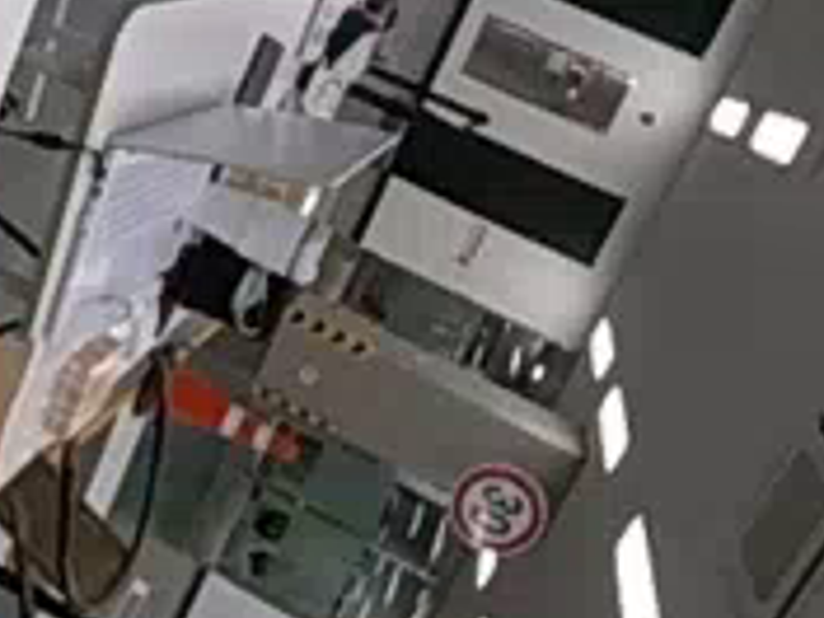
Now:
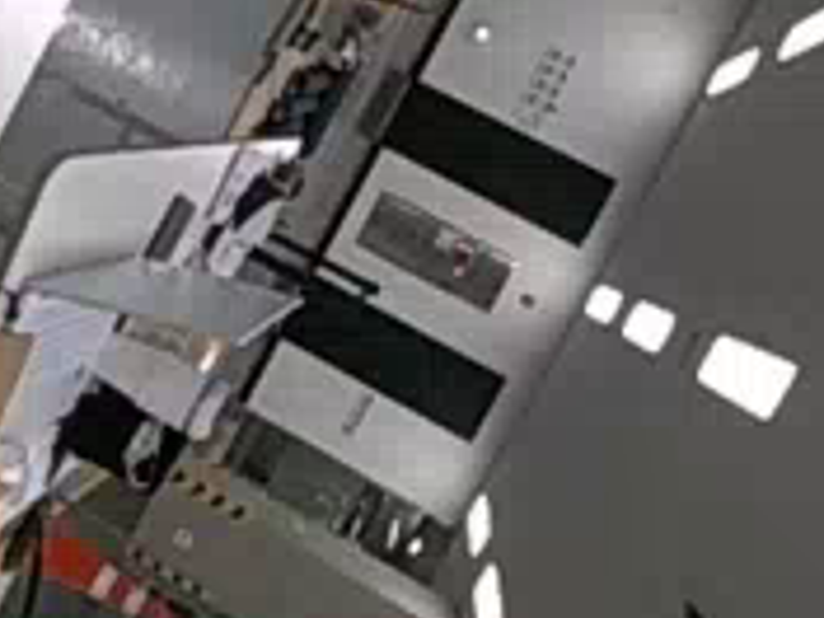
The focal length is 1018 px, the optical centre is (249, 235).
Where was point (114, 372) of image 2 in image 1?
[214, 222]
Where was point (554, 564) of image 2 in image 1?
[680, 383]
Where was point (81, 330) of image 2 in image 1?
[176, 182]
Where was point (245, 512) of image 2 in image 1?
[366, 347]
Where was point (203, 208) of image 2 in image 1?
[292, 48]
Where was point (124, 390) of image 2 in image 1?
[225, 240]
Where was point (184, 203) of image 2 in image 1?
[272, 44]
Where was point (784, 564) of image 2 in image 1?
out of view
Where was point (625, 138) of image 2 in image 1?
out of view
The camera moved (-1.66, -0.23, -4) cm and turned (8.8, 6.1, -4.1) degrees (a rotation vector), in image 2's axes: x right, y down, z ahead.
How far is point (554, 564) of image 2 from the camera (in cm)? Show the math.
Match in image 1: (680, 383)
Lens distortion: small
With the camera's turn undone = (680, 383) rotated by (-8.8, -6.1, 4.1) degrees = (553, 566)
Disparity in y = 566 - 564 = 2 px, too small to triangulate
Estimated depth ≈ 638.4 cm
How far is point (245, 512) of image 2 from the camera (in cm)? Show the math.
Match in image 1: (366, 347)
Lens distortion: small
With the camera's turn undone = (366, 347) rotated by (-8.8, -6.1, 4.1) degrees = (245, 513)
Disparity in y = 513 - 512 = 1 px, too small to triangulate
Estimated depth ≈ 814.6 cm
